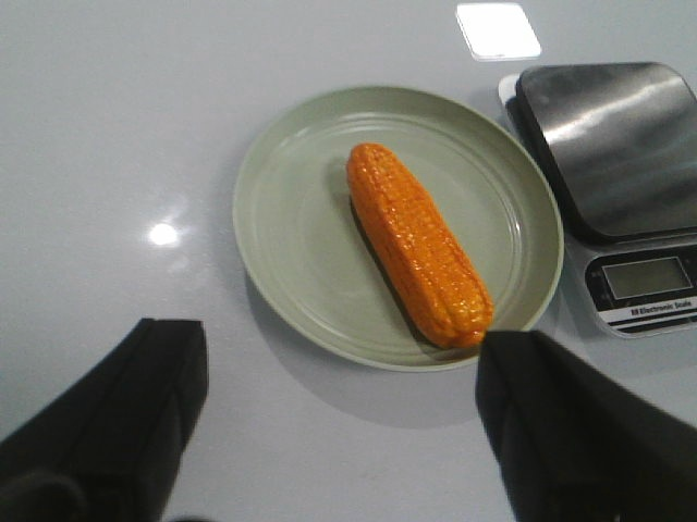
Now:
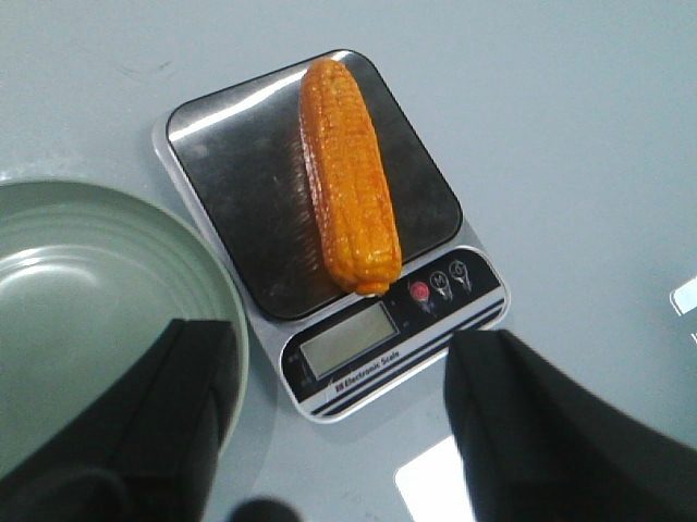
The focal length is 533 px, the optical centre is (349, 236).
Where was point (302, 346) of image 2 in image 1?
[604, 267]
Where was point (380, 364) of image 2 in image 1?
[673, 307]
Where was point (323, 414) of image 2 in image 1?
[618, 329]
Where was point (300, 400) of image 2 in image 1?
[598, 309]
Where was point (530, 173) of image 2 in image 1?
out of view
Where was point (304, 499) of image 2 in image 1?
hidden
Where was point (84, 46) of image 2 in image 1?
[441, 27]
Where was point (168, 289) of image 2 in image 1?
[487, 198]
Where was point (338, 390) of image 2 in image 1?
[633, 314]
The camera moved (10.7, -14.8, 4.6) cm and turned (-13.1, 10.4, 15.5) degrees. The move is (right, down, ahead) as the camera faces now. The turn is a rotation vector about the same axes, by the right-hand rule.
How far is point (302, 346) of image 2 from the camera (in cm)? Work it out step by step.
In image 1: (604, 267)
Lens distortion: small
Without the rotation = (604, 267) rotated by (13.1, -10.4, -15.5) degrees = (482, 93)
Parallax in y = 93 - 346 = -253 px
Pixels from centre = 93 - 236 = -143 px
Depth = (focal length * move down - pixels from centre * move ahead) / parallax = (533 * (-14.8) - (-143) * 4.6) / (-253) = (-7888.4 - (-657.8)) / (-253) = -7230.6 / (-253) = 28.6 cm
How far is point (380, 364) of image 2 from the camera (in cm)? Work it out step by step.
In image 1: (673, 307)
Lens distortion: small
Without the rotation = (673, 307) rotated by (13.1, -10.4, -15.5) degrees = (547, 115)
Parallax in y = 115 - 364 = -249 px
Pixels from centre = 115 - 236 = -121 px
Depth = (focal length * move down - pixels from centre * move ahead) / parallax = (533 * (-14.8) - (-121) * 4.6) / (-249) = (-7888.4 - (-556.6)) / (-249) = -7331.8 / (-249) = 29.4 cm
